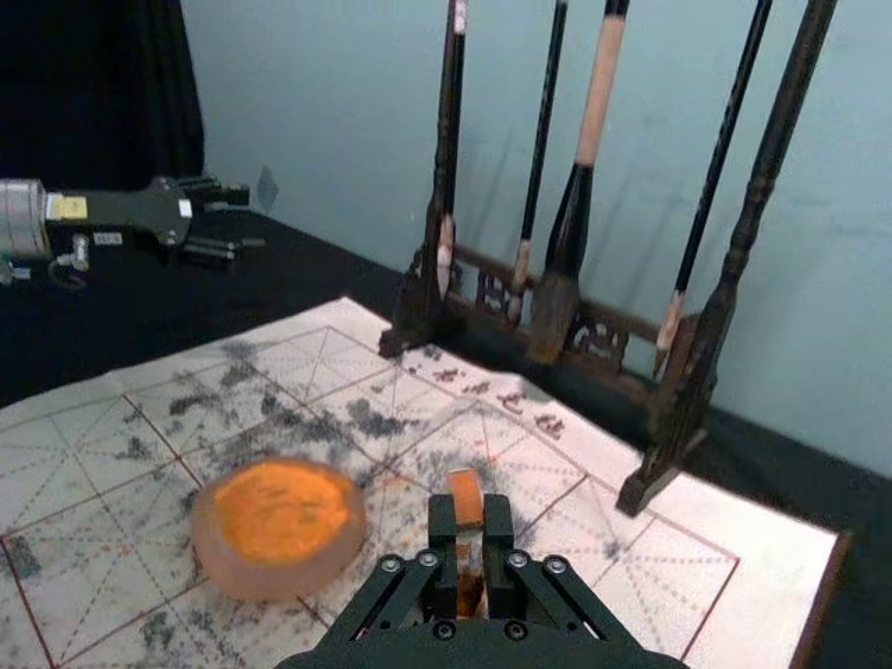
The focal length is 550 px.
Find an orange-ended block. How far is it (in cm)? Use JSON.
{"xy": [463, 481], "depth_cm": 16.0}
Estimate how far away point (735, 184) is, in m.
0.419
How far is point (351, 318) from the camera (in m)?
0.572
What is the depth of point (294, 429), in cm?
40.3
